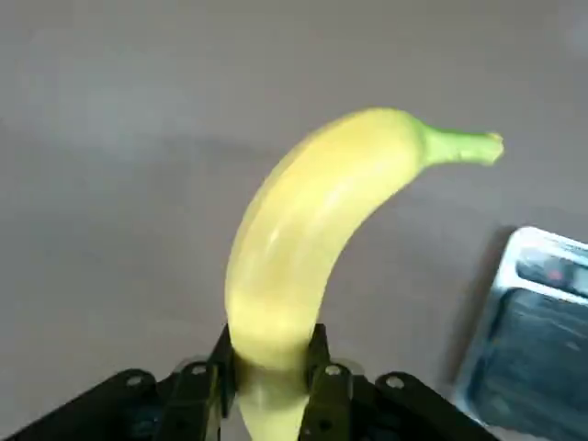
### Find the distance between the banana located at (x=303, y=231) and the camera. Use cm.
~11.4 cm.

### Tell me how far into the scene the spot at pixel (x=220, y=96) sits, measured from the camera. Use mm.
~322 mm.

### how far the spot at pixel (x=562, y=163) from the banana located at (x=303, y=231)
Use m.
~0.357 m.

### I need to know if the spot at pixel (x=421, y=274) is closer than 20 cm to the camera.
No.

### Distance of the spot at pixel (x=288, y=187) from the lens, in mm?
~117 mm.

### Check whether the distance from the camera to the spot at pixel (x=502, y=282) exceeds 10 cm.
Yes.

